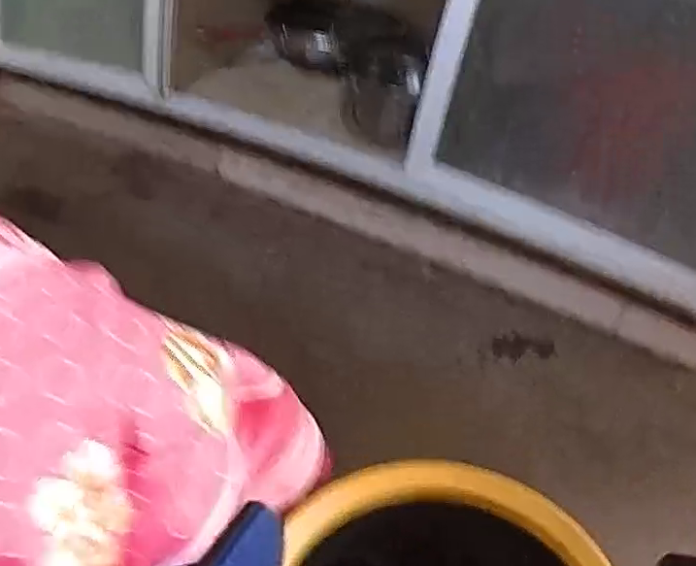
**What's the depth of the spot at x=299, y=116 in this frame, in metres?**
1.075m

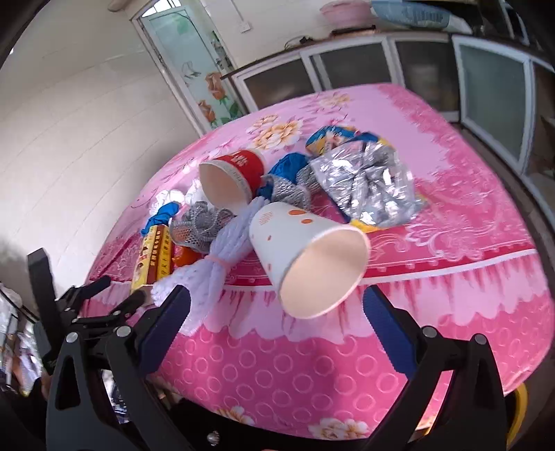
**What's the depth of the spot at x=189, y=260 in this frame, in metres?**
0.247m

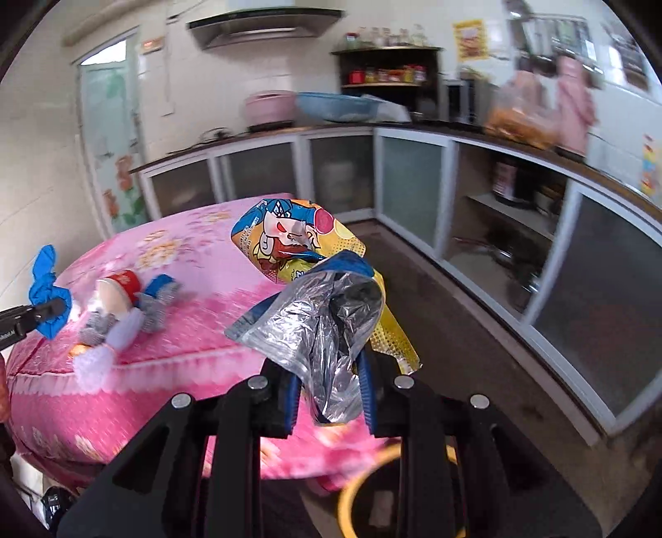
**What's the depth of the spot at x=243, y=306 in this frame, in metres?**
0.362m

